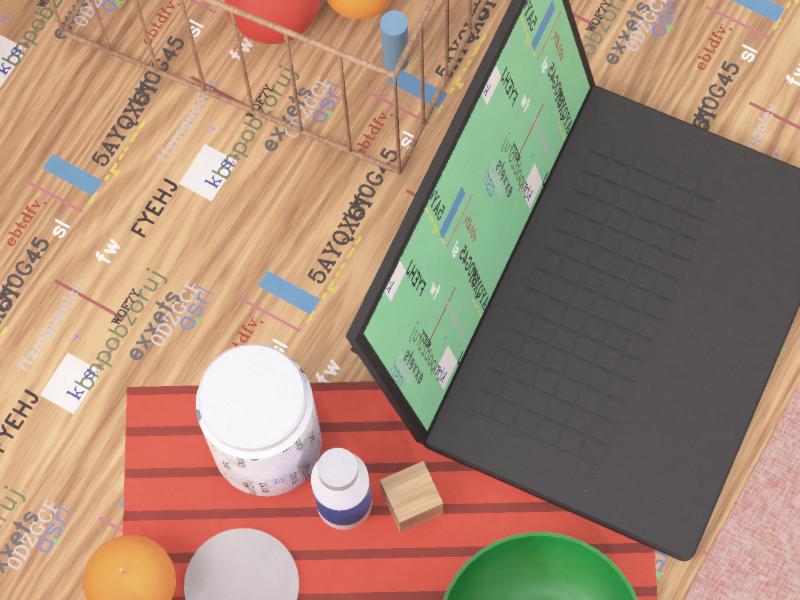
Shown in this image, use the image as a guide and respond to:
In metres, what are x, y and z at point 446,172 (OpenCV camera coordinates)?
(0.034, -0.093, 1.486)

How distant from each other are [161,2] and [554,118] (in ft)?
1.210

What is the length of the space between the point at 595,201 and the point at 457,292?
0.568 ft

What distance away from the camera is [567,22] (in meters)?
1.613

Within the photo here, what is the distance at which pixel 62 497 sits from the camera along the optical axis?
1622 mm

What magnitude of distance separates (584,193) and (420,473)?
281mm

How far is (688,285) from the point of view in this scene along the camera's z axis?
1.656 m

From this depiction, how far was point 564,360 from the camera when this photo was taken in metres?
1.636

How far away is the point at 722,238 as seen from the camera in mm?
1669

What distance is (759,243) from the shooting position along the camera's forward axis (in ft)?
5.469

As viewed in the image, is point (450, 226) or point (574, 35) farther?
point (574, 35)

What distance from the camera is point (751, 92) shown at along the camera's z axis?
67.93 inches

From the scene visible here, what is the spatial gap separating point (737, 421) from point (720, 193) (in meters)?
0.196

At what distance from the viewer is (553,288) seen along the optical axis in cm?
165.7

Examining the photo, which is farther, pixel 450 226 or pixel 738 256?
pixel 738 256

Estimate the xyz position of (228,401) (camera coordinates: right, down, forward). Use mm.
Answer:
(-126, 75, 1495)
